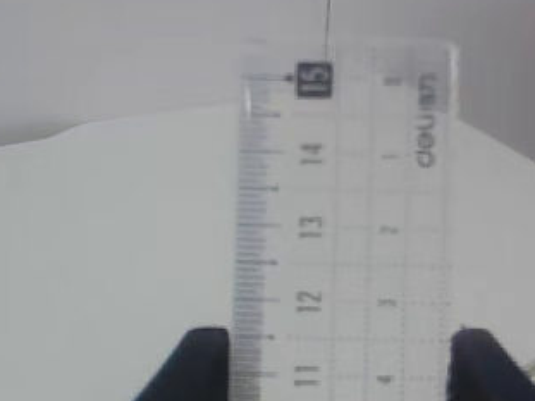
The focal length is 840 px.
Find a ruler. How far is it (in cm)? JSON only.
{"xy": [343, 269], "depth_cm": 11.6}
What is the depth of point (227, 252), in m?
0.69
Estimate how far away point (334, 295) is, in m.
0.12
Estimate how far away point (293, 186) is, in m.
0.12
